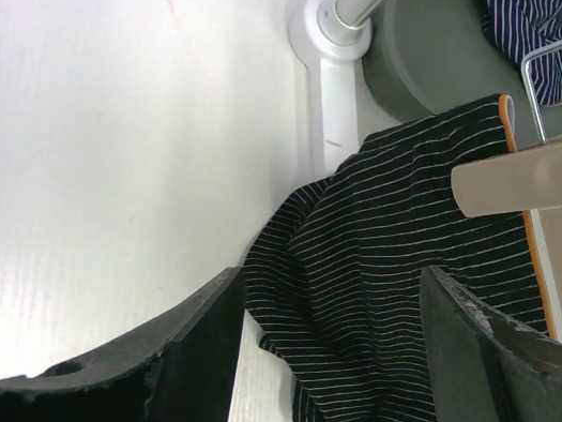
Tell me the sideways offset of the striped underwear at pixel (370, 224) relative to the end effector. From here, 1.7 cm right.
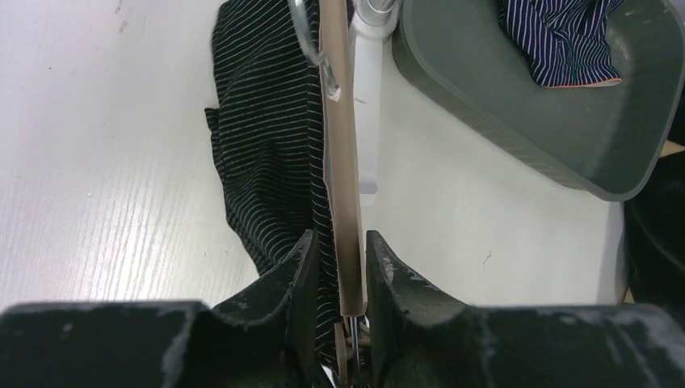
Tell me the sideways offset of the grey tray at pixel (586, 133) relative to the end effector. From here, 30.9 cm right.
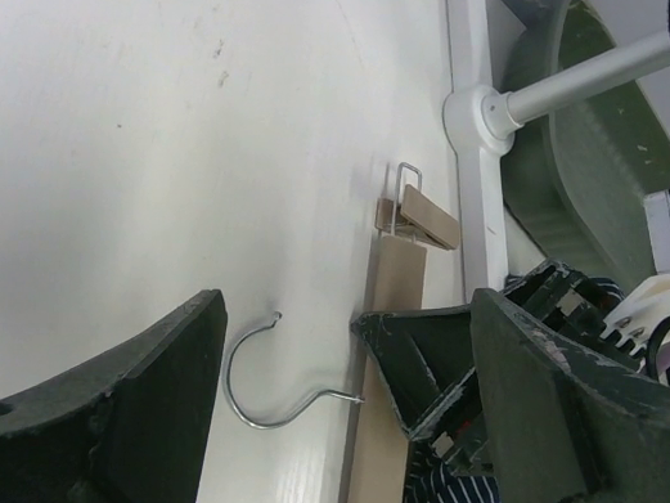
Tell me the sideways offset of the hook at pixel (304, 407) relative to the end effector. From here, 2.3 cm left.
